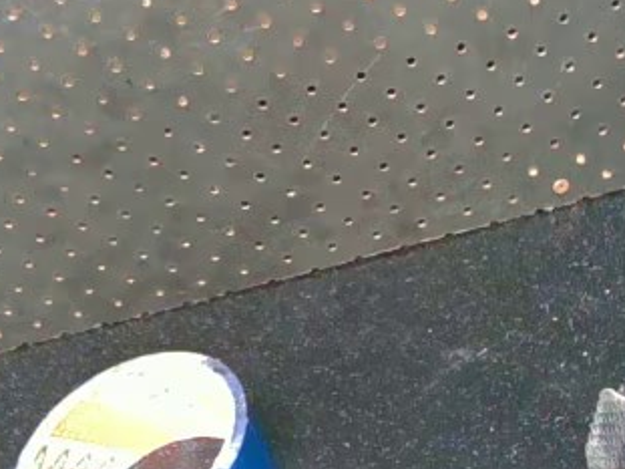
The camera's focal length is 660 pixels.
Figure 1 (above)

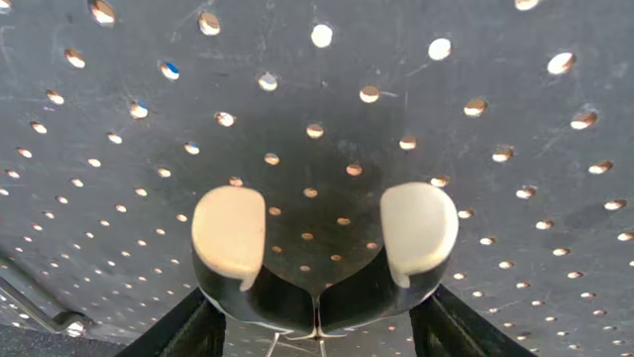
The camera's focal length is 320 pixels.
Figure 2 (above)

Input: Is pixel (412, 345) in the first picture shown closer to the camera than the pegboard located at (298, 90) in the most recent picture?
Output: No.
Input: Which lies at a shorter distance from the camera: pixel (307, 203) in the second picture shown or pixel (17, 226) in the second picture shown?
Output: Pixel (307, 203) in the second picture shown.
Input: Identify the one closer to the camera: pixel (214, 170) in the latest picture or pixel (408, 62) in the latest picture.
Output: Pixel (408, 62) in the latest picture.
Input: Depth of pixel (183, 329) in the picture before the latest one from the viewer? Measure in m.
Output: Approx. 0.369 m.
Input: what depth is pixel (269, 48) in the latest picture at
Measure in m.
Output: Approx. 0.073 m.
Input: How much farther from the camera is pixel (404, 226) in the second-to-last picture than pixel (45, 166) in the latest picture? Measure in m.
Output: 0.250 m.
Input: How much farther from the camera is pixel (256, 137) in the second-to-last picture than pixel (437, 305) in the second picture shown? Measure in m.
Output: 0.258 m.
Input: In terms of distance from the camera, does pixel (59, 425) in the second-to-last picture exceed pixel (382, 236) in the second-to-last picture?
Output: No.
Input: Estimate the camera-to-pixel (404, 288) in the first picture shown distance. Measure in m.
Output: Approx. 0.346 m.
